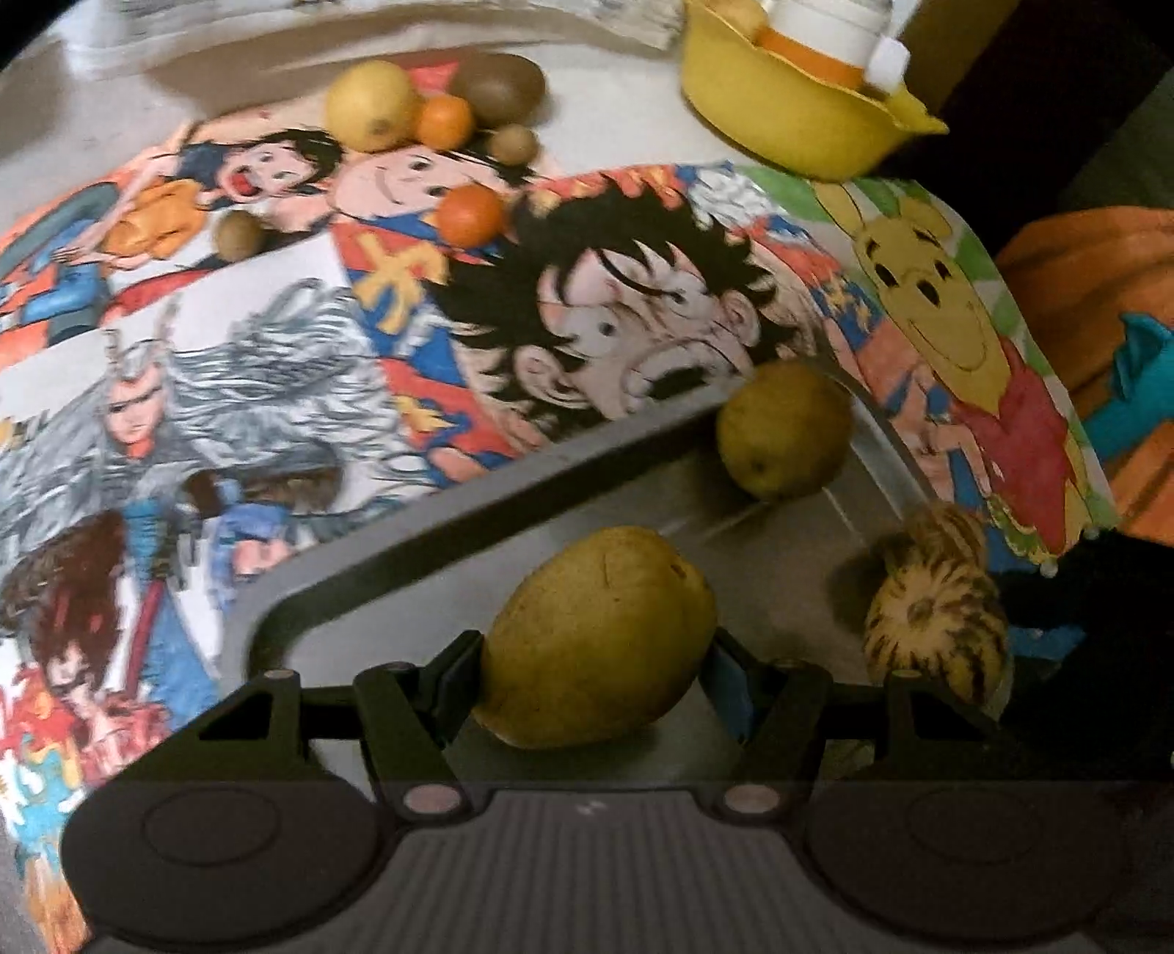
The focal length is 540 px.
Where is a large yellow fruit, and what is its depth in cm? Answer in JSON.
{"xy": [605, 634], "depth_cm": 12.4}
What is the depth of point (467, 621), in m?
0.178
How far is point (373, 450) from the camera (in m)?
0.190
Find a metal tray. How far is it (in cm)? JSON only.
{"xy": [434, 571], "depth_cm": 18.1}
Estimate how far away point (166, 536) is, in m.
0.151
